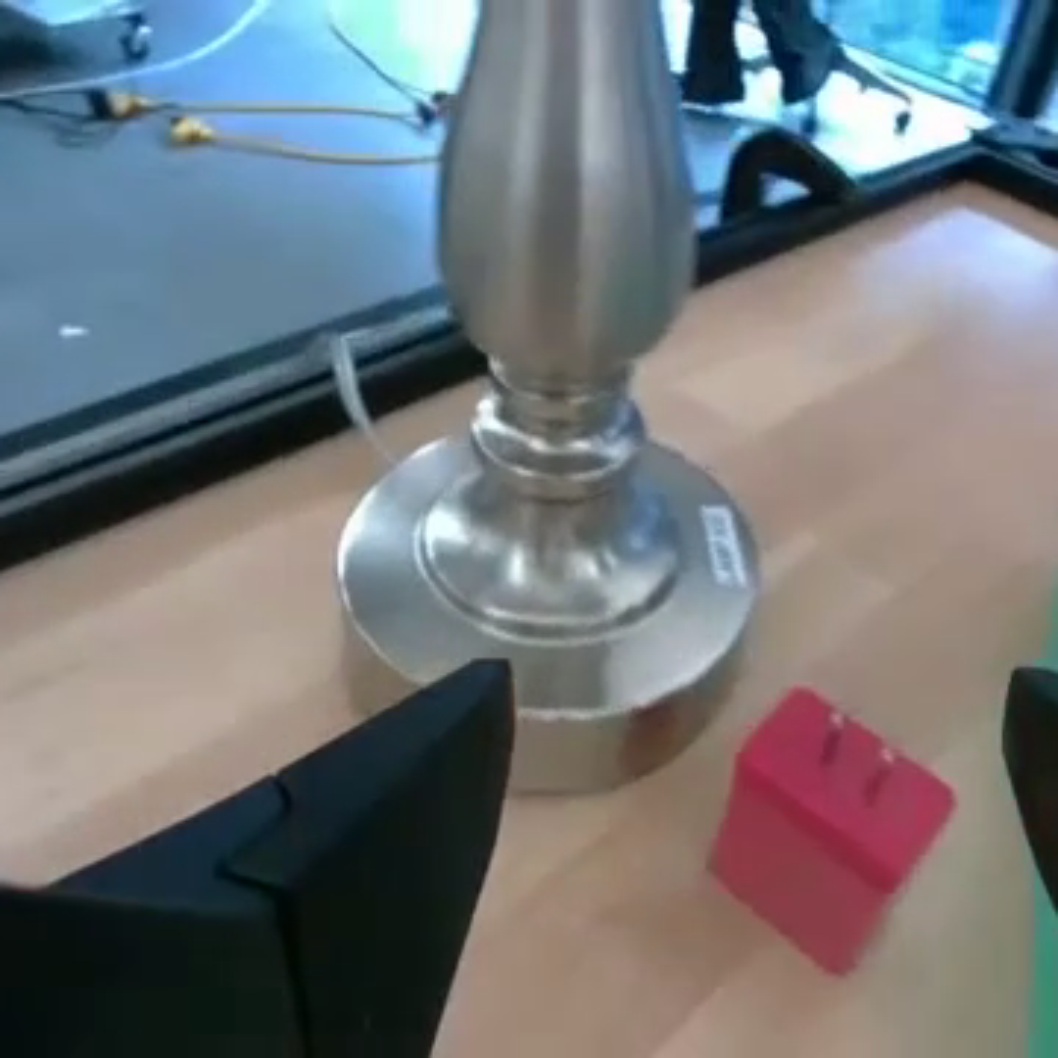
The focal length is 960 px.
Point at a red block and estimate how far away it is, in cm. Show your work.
Position in the image: (839, 809)
Edges: (735, 772), (900, 886)
Apparent size = sqrt((900 - 735)**2 + (886 - 772)**2) = 201 px
Actual size ~ 4.3 cm
Depth = focal length * actual size / apparent size = 960 * 4.3 / 201 = 20.5 cm
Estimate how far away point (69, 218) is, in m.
2.10
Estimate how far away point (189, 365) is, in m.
1.78
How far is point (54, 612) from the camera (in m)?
0.29
